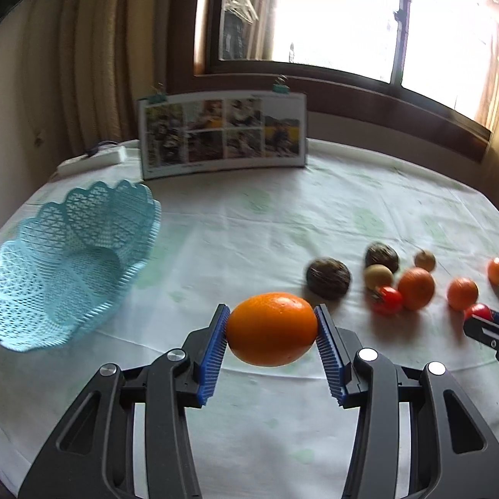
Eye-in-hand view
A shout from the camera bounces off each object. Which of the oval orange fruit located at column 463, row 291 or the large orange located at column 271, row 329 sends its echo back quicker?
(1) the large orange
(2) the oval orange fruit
1
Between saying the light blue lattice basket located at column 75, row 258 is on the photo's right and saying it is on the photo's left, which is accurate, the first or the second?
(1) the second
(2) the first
1
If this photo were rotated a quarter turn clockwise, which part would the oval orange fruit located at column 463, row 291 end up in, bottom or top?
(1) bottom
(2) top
1
